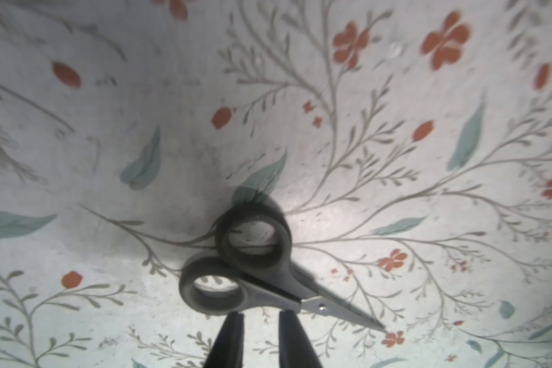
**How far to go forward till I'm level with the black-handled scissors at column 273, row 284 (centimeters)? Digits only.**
2.2

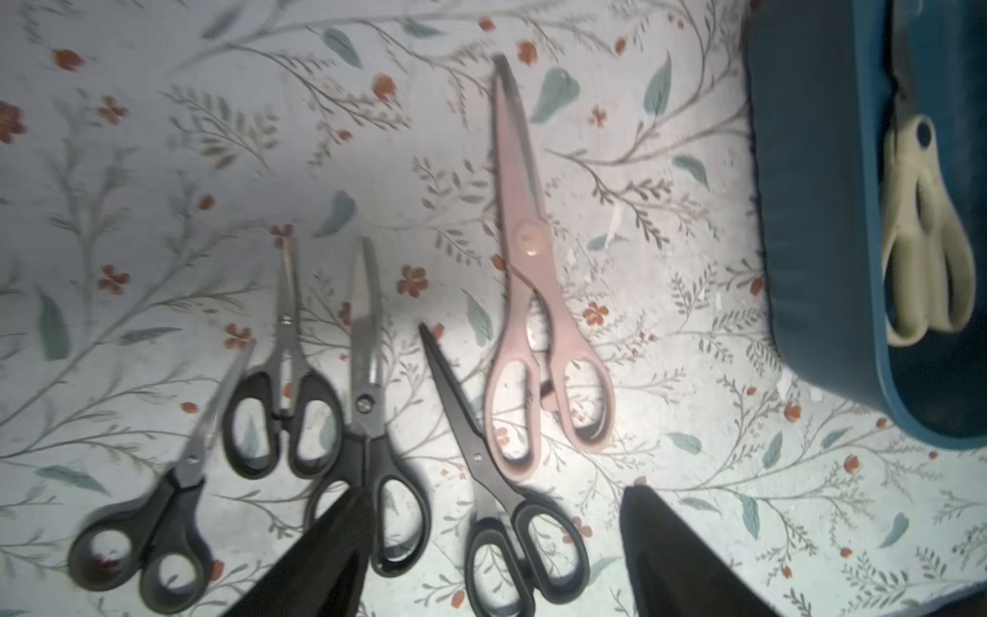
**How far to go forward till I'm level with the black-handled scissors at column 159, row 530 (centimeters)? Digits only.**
4.6

